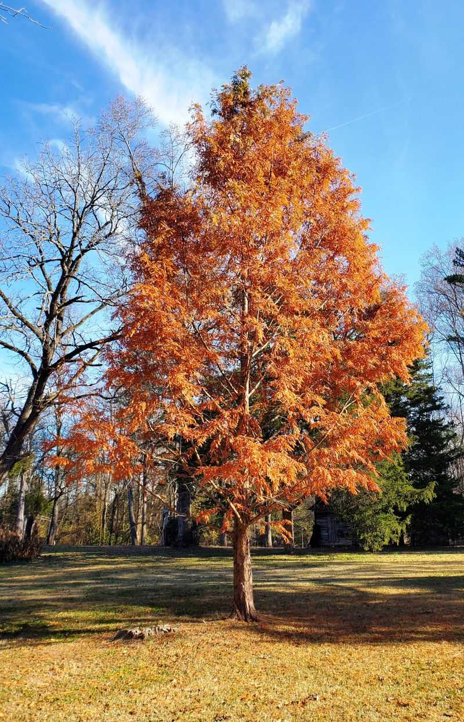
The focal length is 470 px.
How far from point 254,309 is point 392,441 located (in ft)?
10.6

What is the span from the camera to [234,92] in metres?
9.26

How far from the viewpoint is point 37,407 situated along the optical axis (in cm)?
1078

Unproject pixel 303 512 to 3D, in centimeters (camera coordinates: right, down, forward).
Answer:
(570, 1201, 3775)

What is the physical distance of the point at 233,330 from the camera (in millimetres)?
8016

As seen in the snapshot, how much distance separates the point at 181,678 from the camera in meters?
5.86

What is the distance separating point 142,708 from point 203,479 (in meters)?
2.74

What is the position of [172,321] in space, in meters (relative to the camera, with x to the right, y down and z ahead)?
(-0.87, -0.58, 6.98)

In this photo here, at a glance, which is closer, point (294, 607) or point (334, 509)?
point (294, 607)

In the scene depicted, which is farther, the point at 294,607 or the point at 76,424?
the point at 294,607

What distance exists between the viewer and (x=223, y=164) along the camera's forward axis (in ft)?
27.5

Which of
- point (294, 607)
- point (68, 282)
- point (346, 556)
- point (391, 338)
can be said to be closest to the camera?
point (391, 338)

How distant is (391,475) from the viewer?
68.4ft

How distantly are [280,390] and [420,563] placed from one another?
13152 millimetres

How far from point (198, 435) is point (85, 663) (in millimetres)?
3477

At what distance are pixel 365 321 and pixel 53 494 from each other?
35416 millimetres

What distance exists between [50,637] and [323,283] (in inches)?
305

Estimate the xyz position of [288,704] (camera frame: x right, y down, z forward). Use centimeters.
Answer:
(60, 364, 503)

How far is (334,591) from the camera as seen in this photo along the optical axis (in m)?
11.1

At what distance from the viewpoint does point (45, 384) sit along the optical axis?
35.8ft

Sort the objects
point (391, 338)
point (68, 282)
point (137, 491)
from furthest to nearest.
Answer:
1. point (137, 491)
2. point (68, 282)
3. point (391, 338)

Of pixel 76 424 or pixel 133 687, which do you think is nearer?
pixel 133 687

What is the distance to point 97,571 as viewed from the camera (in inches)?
625
